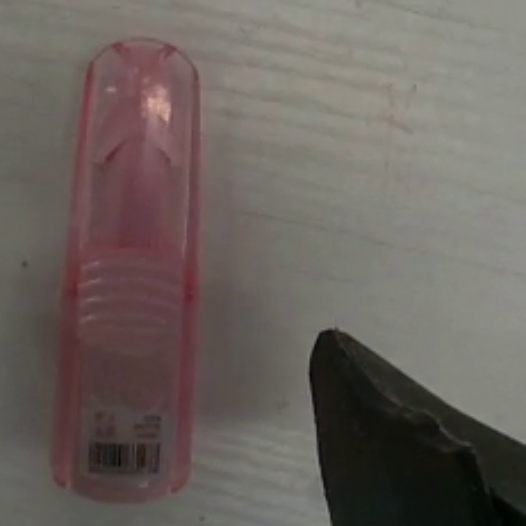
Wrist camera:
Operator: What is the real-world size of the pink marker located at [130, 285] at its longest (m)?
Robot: Estimated 0.084 meters.
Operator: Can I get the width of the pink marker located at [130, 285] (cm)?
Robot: Somewhere near 2.4 centimeters.
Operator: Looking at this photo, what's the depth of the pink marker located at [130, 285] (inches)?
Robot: It's roughly 6.3 inches from the lens.
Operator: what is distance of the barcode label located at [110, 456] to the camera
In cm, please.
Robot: I'd say 16.5 centimeters.
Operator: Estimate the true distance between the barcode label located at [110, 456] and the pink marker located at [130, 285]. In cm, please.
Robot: The distance is about 3.2 centimeters.
